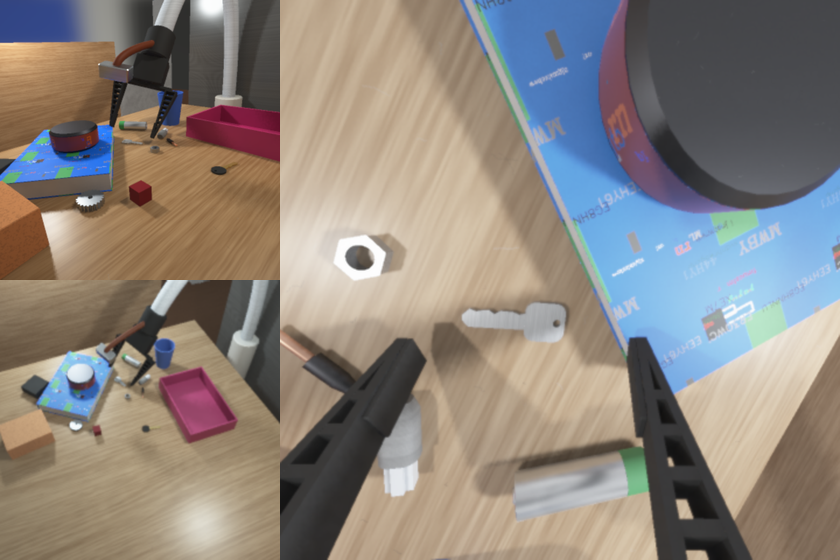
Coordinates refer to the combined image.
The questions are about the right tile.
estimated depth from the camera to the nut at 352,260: 4.9 inches
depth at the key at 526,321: 5.5 inches
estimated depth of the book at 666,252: 4.6 inches
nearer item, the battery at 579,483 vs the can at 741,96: the can
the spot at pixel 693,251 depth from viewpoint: 4.6 inches
